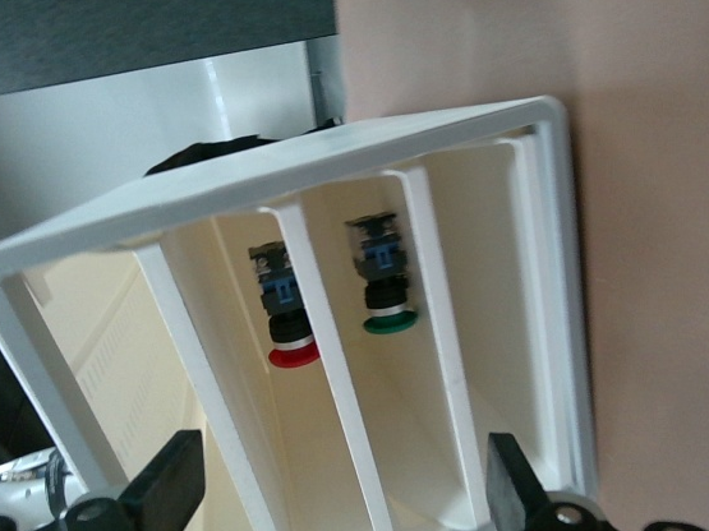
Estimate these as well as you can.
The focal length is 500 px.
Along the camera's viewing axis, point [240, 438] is 26.5 cm out.
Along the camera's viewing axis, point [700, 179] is 19.9 cm out.
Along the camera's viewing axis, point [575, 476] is 34.0 cm out.
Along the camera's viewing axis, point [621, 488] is 31.2 cm out.
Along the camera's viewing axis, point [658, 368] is 25.2 cm out.
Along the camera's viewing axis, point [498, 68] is 32.2 cm out.
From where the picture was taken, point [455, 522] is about 34.2 cm away.
